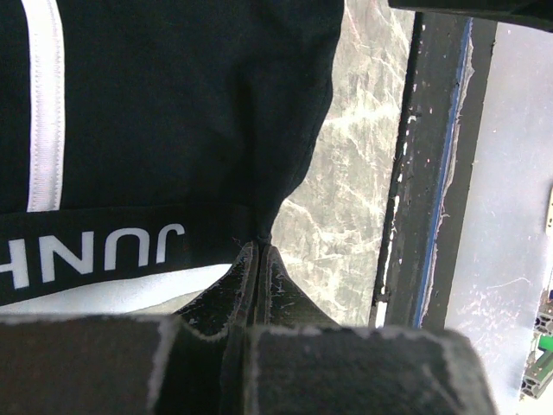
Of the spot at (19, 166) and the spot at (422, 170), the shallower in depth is the spot at (19, 166).
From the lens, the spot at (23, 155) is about 118 mm away.
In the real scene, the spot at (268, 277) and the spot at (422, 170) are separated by 225 mm, point to point.
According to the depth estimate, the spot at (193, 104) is 155 mm from the camera.
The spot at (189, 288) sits 174 mm from the camera.
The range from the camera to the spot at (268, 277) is 105 mm.
